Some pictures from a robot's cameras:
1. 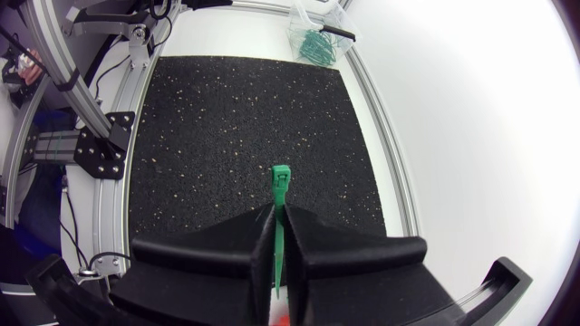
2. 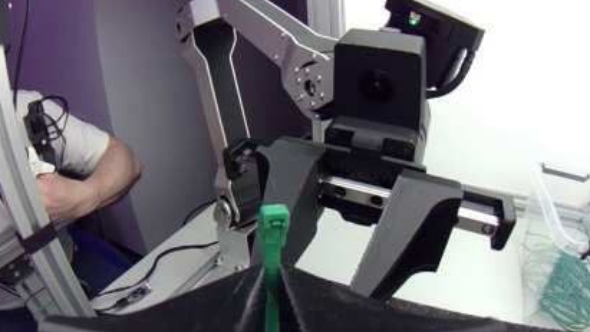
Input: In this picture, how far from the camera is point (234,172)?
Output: Its depth is about 19.4 centimeters.
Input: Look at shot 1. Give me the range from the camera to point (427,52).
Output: Somewhere near 42.1 centimeters.
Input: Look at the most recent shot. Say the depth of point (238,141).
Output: Estimated at 19.7 centimeters.
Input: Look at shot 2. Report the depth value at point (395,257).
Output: The camera is 11.9 centimeters from point (395,257).
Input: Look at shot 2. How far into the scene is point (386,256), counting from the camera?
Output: About 12.0 centimeters.
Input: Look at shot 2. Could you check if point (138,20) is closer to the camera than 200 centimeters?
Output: yes
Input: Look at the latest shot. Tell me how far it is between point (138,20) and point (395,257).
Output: About 153.9 centimeters.
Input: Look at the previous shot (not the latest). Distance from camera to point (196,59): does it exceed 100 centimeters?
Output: no
